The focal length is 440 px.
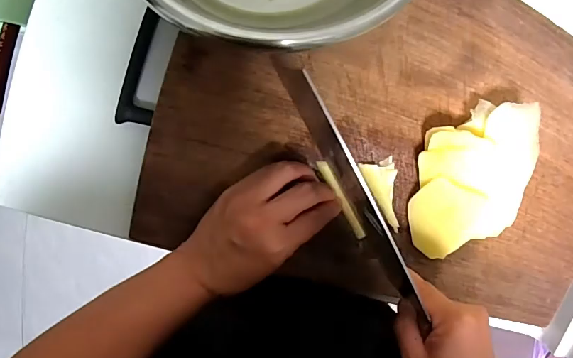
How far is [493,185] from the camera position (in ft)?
1.02

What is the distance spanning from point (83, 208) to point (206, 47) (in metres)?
0.16

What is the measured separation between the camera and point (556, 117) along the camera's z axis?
35.1cm

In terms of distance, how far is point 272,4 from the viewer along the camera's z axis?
0.30 m

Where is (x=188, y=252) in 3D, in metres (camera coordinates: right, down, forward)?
(-0.072, 0.052, 0.313)

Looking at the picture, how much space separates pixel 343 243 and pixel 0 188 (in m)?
0.31

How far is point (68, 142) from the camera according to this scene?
0.32m

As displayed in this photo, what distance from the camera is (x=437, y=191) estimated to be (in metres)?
0.33

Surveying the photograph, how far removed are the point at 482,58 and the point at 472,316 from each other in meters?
0.21

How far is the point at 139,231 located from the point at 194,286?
2.88 inches

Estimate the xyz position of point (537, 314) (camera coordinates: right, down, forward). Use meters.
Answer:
(0.274, 0.140, 0.404)

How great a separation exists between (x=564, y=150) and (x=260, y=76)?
289mm

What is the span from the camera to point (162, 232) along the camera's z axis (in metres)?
0.33

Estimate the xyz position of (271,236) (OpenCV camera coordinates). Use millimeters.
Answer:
(-10, 37, 283)

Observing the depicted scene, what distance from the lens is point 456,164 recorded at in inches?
12.28

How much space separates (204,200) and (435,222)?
0.18 m

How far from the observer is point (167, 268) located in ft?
1.01

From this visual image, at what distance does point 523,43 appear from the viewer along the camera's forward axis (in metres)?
0.33
